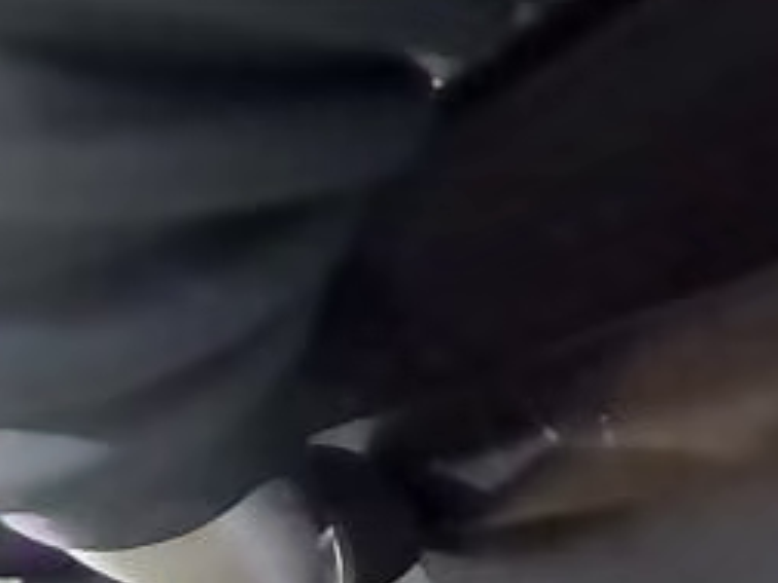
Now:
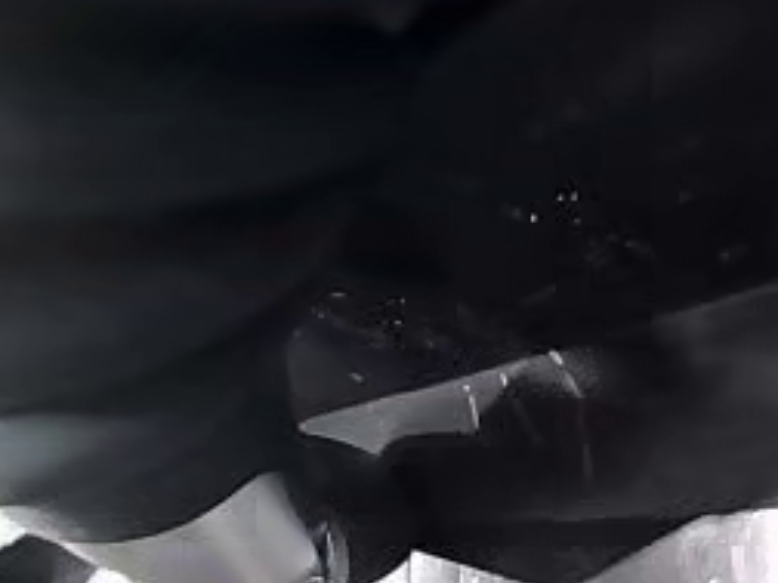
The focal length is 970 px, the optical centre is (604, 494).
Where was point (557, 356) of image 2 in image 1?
moved
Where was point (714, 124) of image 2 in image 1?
moved
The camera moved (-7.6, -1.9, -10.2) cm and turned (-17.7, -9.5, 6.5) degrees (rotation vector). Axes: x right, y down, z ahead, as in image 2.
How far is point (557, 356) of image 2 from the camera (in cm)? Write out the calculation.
Match in image 1: it moved, so can't triangulate
Depth by eye ≈ 11.4 cm
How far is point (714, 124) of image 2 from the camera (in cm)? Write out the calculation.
Match in image 1: it moved, so can't triangulate
Depth by eye ≈ 8.3 cm
